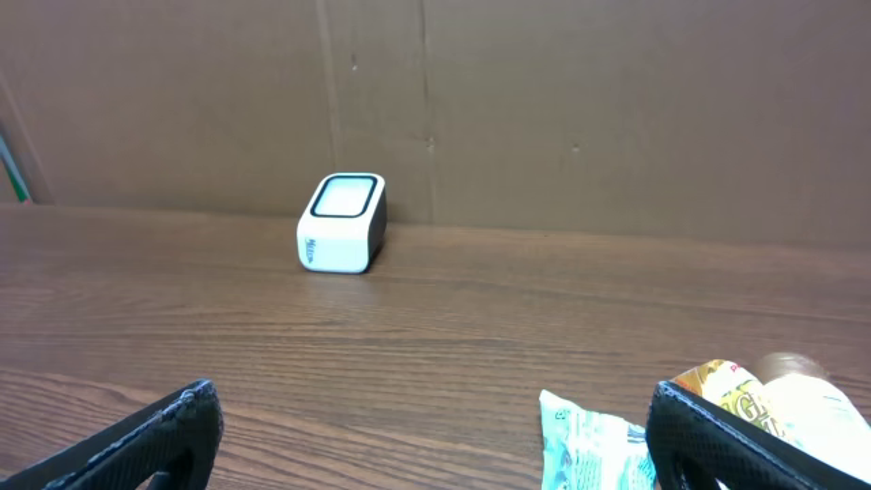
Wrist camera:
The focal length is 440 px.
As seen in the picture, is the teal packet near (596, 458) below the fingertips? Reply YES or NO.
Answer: YES
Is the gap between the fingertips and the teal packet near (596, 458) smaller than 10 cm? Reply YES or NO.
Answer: NO
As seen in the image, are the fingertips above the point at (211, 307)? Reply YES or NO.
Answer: NO
